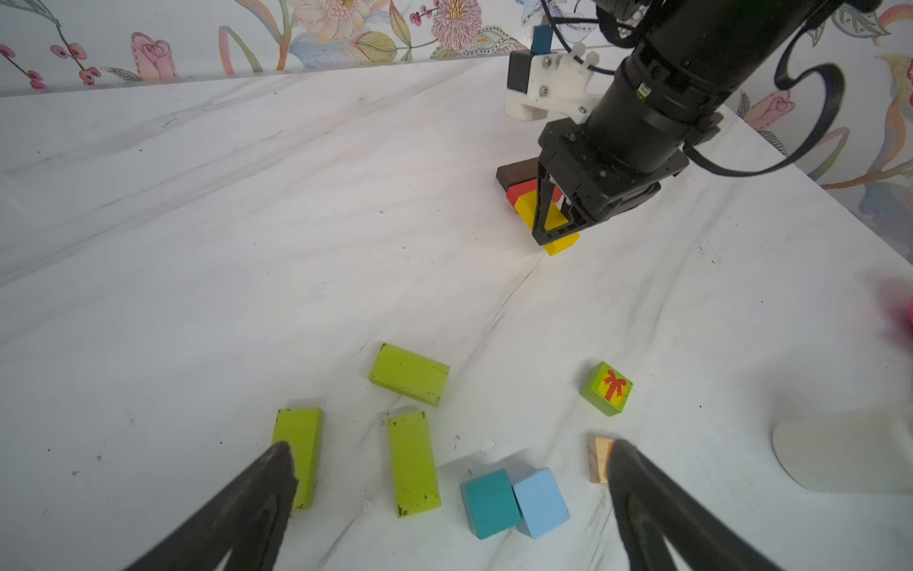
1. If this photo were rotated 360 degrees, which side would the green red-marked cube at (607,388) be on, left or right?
Right
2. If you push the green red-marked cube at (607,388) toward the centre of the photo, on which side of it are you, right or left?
Right
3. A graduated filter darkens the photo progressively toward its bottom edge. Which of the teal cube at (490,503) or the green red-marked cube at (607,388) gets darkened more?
The teal cube
